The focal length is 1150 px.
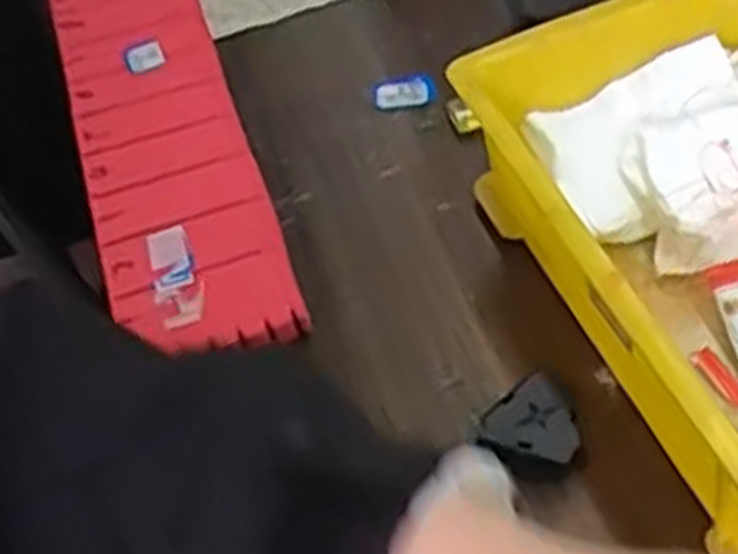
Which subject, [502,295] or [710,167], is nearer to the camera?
[710,167]

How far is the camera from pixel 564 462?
0.40 m

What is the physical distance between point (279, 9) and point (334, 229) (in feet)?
0.56

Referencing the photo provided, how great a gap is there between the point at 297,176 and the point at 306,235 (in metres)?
0.04

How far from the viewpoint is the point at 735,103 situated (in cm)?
46.8

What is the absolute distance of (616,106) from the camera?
1.589ft

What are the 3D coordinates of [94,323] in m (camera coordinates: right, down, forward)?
(-0.072, 0.012, 0.318)

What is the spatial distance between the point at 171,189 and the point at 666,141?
221 millimetres

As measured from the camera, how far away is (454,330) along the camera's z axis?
1.574ft

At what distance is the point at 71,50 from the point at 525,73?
0.871 ft

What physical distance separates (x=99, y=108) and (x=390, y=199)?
0.515ft

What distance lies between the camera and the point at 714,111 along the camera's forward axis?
1.525ft

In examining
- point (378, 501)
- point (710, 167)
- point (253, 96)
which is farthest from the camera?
point (253, 96)

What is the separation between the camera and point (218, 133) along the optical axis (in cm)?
55.2

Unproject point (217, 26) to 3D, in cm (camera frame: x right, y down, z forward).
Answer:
(-8.3, -13.8, 63.9)

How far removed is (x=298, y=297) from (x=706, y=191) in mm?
175

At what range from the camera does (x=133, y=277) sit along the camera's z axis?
0.50 meters

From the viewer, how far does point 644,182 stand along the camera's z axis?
45.1 centimetres

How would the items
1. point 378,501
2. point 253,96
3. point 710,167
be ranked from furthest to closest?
point 253,96 > point 710,167 > point 378,501

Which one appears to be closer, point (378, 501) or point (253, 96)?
point (378, 501)

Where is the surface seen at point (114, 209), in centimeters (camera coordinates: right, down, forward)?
(-11.2, -3.1, 52.9)

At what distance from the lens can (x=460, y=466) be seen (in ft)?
0.86
